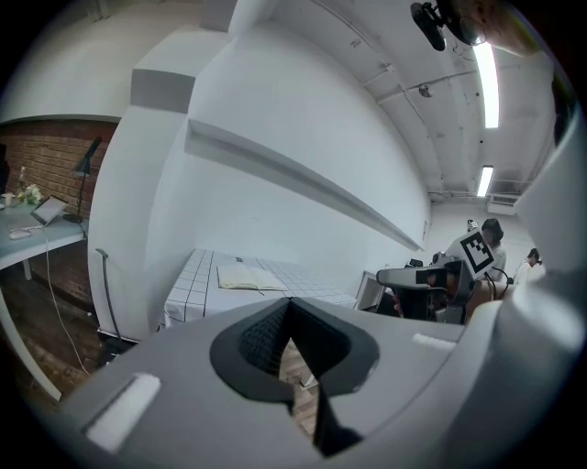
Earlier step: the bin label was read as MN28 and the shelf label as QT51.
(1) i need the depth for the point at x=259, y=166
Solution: Approx. 89 centimeters.
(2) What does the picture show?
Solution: A wide-angle view past a dark gripper into a white-walled room with an open book on a covered table, a desk to the left, and people and robot equipment to the right.
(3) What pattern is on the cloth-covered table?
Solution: Dark grid lines on white
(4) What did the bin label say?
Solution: The bin label said MN28.
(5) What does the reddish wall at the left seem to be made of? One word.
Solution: Brick
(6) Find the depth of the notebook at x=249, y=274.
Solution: Approx. 62 centimeters.
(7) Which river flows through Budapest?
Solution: The Danube
